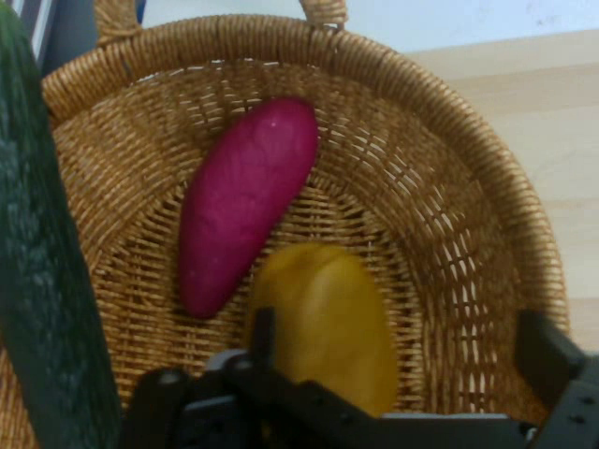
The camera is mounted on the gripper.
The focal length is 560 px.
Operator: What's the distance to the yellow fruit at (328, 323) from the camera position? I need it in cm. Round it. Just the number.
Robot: 22
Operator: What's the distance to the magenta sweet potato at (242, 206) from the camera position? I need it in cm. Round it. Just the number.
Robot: 25
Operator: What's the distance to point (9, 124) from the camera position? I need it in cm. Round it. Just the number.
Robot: 22
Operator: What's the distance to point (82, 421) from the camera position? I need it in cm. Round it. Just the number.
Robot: 21
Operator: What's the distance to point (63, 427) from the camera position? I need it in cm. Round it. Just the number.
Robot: 21
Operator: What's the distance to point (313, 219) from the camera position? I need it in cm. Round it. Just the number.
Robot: 29
